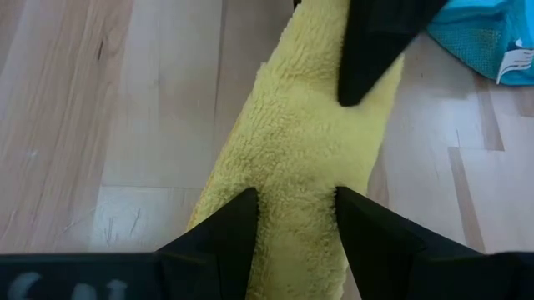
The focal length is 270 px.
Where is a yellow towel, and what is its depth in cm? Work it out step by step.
Location: (301, 148)
Edge pixels: (232, 131), (371, 168)
Apparent size = sqrt((371 - 232)**2 + (168 - 131)**2) = 144 px
Actual size ~ 6.6 cm
Distance = focal length * actual size / apparent size = 270 * 6.6 / 144 = 12.4 cm
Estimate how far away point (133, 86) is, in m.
0.12
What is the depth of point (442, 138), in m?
0.16
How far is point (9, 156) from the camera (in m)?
0.10
